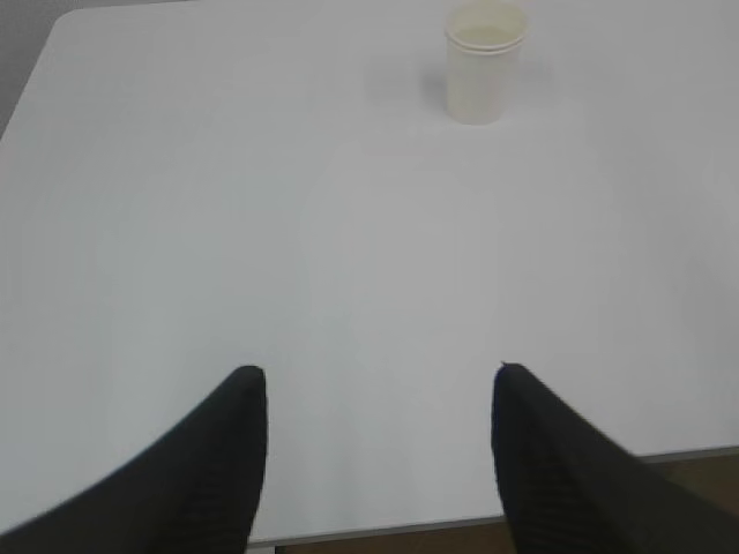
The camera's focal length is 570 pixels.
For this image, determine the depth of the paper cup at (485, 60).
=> Its depth is about 40.0 centimetres.
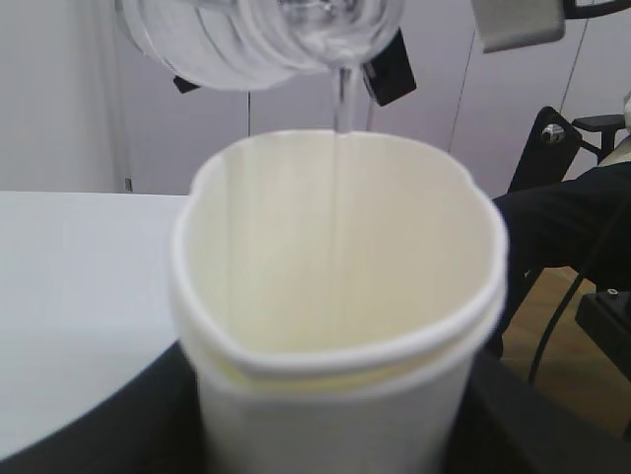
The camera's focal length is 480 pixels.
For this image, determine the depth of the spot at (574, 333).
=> Its depth is about 150.6 centimetres.
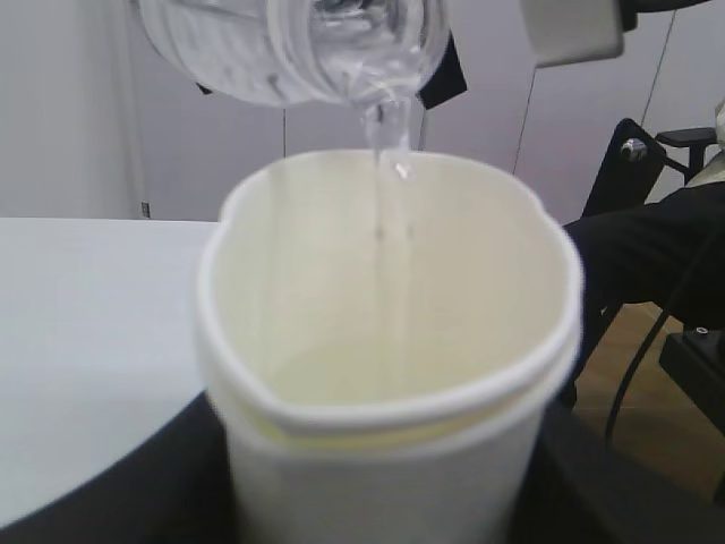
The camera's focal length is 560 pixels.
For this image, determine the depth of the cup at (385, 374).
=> Its depth is about 13.8 centimetres.
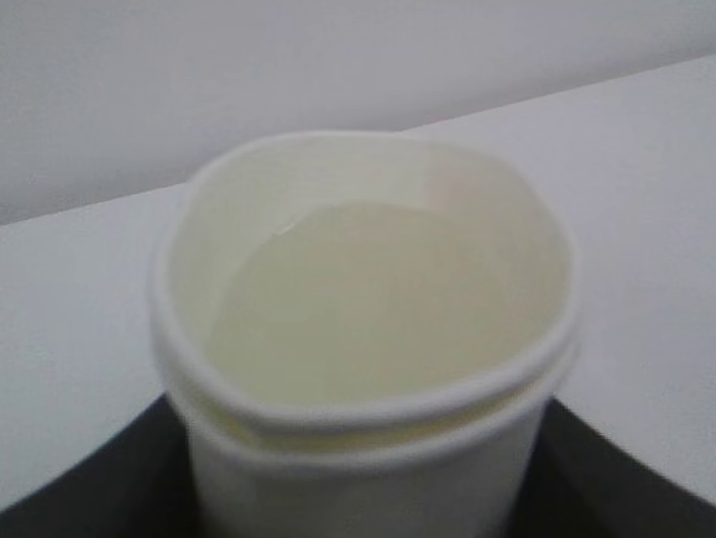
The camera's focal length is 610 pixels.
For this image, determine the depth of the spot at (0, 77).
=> Its depth is about 26.7 centimetres.
